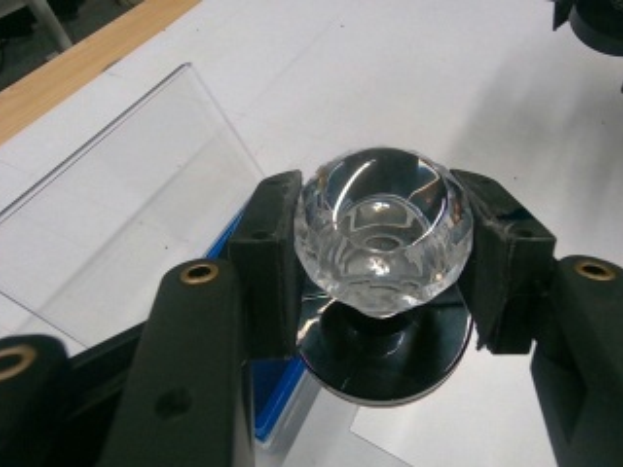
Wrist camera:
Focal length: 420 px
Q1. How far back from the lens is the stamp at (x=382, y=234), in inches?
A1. About 3.9 in

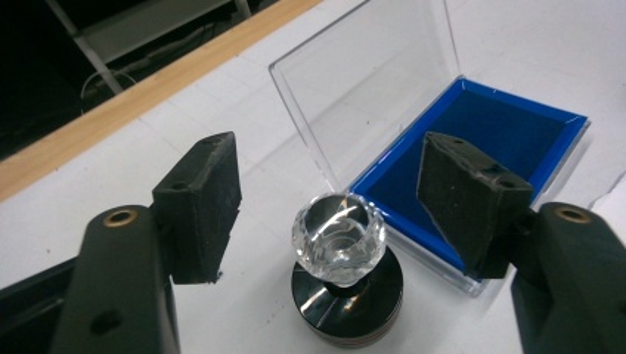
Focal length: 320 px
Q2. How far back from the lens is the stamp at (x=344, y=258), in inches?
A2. About 4.3 in

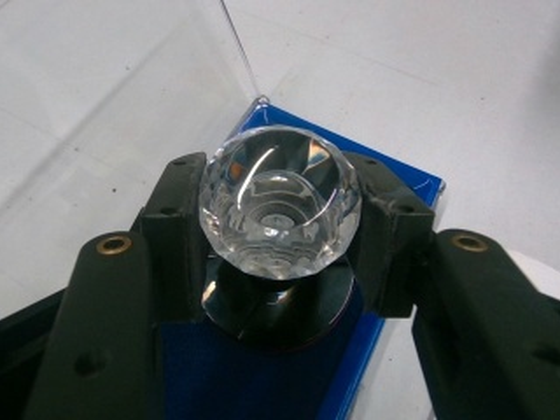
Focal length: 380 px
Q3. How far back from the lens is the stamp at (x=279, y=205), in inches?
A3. About 4.0 in

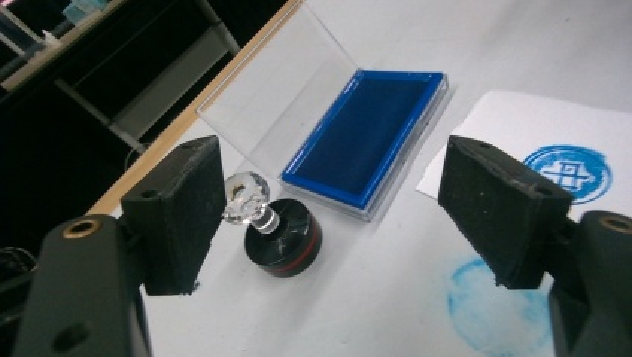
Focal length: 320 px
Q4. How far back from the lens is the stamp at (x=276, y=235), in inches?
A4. About 8.5 in

